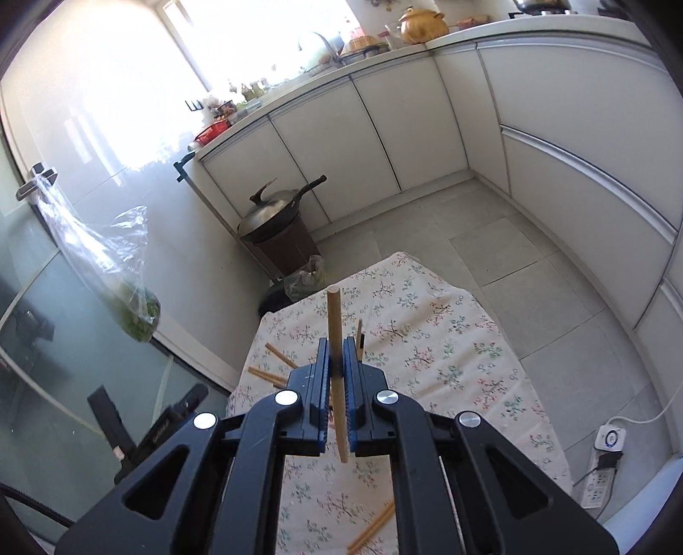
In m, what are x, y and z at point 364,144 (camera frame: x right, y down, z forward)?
(0.127, -0.642, 1.103)

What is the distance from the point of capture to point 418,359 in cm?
46.4

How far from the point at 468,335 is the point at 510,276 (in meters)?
0.49

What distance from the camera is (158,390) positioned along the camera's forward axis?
0.45 m

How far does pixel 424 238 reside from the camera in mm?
1107

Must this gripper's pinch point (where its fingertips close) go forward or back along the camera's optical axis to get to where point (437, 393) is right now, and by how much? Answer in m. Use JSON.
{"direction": "forward", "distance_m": 0.271}

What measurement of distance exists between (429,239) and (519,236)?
399 mm

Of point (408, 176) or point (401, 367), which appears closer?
point (401, 367)

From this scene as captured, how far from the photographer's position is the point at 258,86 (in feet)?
4.28

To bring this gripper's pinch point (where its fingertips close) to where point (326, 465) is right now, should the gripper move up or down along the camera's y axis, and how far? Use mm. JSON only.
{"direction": "down", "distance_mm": 291}

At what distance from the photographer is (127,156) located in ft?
2.01

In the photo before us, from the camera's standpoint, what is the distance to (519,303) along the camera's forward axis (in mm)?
686

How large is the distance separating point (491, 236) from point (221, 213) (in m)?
1.20

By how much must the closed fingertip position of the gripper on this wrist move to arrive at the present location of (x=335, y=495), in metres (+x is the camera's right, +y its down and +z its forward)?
(-0.005, 0.326, 0.209)

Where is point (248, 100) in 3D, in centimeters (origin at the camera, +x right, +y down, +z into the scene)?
(-58.0, -119.1, 134.6)

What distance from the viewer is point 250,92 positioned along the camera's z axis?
1.31 metres

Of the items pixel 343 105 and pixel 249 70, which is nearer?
pixel 343 105

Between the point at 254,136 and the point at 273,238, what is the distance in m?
0.50

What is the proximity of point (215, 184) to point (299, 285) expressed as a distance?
701 mm

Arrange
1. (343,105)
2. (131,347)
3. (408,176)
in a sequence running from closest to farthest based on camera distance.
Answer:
1. (131,347)
2. (343,105)
3. (408,176)

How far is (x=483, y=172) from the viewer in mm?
1044

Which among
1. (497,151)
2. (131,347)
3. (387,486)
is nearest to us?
(387,486)

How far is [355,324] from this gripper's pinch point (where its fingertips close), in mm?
463

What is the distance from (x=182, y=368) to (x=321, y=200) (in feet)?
3.33

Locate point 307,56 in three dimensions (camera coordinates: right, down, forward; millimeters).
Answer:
(-165, -1265, 1065)

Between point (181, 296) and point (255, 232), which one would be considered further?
point (255, 232)

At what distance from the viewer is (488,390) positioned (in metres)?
0.35
